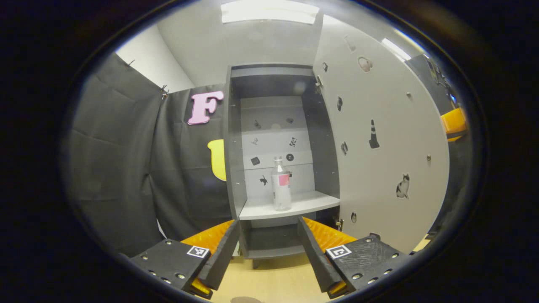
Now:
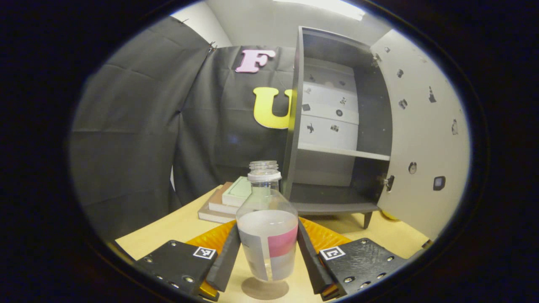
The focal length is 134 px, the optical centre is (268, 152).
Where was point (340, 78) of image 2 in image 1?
[287, 114]
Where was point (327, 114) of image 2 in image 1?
[278, 162]
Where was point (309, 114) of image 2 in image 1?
[260, 167]
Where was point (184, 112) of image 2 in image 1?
[152, 173]
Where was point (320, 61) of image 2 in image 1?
[264, 101]
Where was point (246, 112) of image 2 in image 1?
[206, 169]
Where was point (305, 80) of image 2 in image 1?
[249, 129]
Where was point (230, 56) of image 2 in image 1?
[181, 105]
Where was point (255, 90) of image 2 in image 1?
[209, 144]
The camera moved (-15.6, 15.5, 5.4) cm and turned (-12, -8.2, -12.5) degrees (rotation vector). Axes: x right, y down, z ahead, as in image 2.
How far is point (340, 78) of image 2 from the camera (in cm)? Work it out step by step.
Match in image 1: (287, 114)
Lens distortion: too large to triangulate
Depth by eye ≈ 60.6 cm
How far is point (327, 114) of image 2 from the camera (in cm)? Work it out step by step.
Match in image 1: (278, 162)
Lens distortion: too large to triangulate
Depth by eye ≈ 62.3 cm
